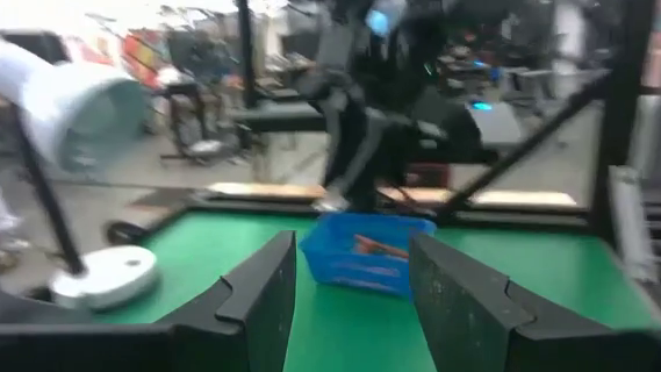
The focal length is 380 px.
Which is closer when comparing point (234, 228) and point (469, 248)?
point (469, 248)

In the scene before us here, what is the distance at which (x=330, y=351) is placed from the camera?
1.243 feet

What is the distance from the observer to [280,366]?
84 millimetres

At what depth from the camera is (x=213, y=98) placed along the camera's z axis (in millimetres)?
4604

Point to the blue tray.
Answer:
[364, 249]

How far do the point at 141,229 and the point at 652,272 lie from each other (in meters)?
0.748

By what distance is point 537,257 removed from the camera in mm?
520

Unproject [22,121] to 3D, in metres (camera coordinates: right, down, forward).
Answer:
(-0.356, -0.075, 0.419)

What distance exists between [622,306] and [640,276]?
7.6 cm

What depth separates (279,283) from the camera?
7.7 centimetres

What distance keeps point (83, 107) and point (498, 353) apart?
0.415 metres

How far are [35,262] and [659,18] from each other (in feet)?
10.663

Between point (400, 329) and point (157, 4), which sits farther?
point (157, 4)

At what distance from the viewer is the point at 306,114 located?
1.020 m

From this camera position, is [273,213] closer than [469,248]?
No

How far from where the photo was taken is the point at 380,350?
1.235 ft

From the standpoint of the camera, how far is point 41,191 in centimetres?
45.6

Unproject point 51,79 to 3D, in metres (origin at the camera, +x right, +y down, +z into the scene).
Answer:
(-0.287, -0.110, 0.374)
